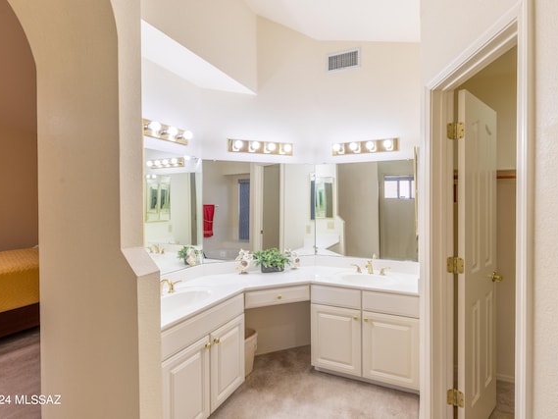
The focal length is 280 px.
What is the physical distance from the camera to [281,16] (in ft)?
8.24

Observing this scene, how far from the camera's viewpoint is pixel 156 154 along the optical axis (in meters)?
2.15

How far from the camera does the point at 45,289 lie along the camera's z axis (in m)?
1.28

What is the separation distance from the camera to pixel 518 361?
2.64ft

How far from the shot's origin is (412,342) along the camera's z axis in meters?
2.03

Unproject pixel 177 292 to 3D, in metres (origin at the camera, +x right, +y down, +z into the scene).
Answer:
(-0.72, 0.60, 2.04)

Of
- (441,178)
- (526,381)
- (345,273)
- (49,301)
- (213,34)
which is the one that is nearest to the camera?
(526,381)

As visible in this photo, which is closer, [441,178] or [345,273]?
[441,178]

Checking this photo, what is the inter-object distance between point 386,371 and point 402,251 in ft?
3.29

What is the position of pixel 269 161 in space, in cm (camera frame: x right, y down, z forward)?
(-9, -49, 285)

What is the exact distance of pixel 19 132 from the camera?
333cm

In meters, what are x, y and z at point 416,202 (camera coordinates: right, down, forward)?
(1.23, -0.06, 2.48)

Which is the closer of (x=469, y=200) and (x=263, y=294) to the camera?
(x=469, y=200)

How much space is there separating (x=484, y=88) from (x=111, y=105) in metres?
2.78

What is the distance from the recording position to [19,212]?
11.3 feet

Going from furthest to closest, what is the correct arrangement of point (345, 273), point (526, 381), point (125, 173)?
point (345, 273)
point (125, 173)
point (526, 381)

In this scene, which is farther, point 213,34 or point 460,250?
point 213,34

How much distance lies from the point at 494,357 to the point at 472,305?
0.70 meters

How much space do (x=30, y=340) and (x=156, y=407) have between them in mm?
1938

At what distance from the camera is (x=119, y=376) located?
1040 millimetres

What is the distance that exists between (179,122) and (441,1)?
1.90 metres

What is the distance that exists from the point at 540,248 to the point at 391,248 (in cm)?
191

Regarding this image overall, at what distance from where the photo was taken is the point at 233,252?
273 centimetres
